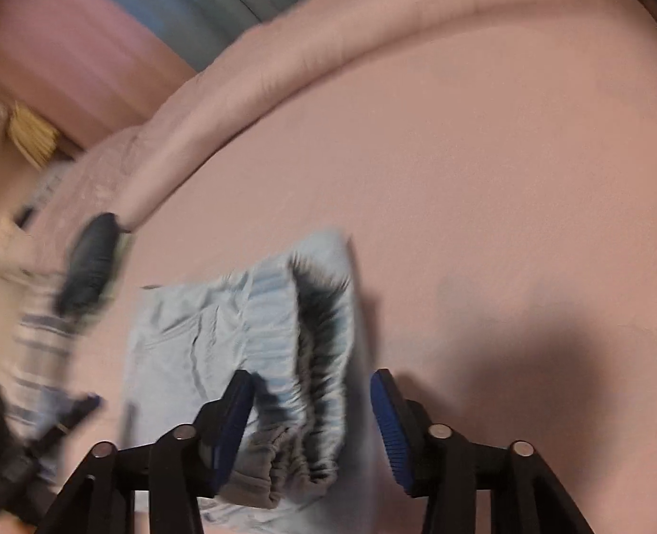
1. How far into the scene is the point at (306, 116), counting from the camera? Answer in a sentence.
Measured from the camera, the point at (306, 116) is 36.2cm away.
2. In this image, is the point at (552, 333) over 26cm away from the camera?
No.
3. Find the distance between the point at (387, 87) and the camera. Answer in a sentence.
From the viewpoint of this photo, the point at (387, 87) is 29.8cm away.
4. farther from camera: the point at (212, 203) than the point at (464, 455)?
Yes.
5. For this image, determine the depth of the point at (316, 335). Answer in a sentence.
The camera is separated from the point at (316, 335) by 14.1cm.
